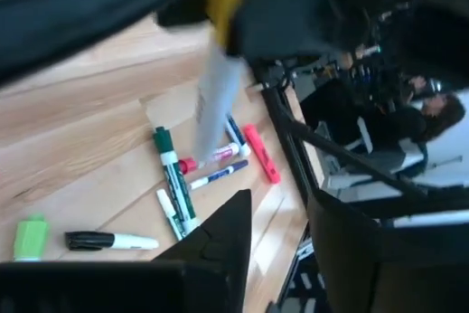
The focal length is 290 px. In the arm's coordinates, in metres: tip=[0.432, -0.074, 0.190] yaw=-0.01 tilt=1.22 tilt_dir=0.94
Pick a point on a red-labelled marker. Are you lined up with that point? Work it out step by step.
Red-labelled marker: at (250, 132)
Where the gripper would land, going straight down: (41, 255)
Error right in the image ≈ 0.242 m
Error up in the image ≈ 0.234 m
Image right, in the arm's axes = (cos(yaw), sin(yaw)) = (cos(-0.01), sin(-0.01)) = (1.000, -0.010)
Image up, in the arm's axes = (-sin(yaw), cos(yaw)) = (0.010, 1.000)
Move = error right × image right + error up × image up = 0.242 × (1.000, -0.010) + 0.234 × (0.010, 1.000) = (0.244, 0.232) m
New position = tip + move = (0.432, -0.074) + (0.244, 0.232) = (0.676, 0.158) m
Distance to move = √(0.244² + 0.232²) = 0.337 m
Lined up (within 0.02 m)? 0.337 ≥ 0.02, so no
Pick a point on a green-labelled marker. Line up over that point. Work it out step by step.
Green-labelled marker: at (32, 227)
Where the gripper would land, going straight down: (41, 255)
Error right in the image ≈ -0.011 m
Error up in the image ≈ 0.017 m
Image right, in the arm's axes = (cos(yaw), sin(yaw)) = (cos(-0.01), sin(-0.01)) = (1.000, -0.010)
Image up, in the arm's axes = (-sin(yaw), cos(yaw)) = (0.010, 1.000)
Move = error right × image right + error up × image up = -0.011 × (1.000, -0.010) + 0.017 × (0.010, 1.000) = (-0.011, 0.017) m
New position = tip + move = (0.432, -0.074) + (-0.011, 0.017) = (0.421, -0.057) m
Distance to move = √((-0.011)² + 0.017²) = 0.02025 m
Lined up to begin with (within 0.02 m)? 0.02025 ≥ 0.02, so no
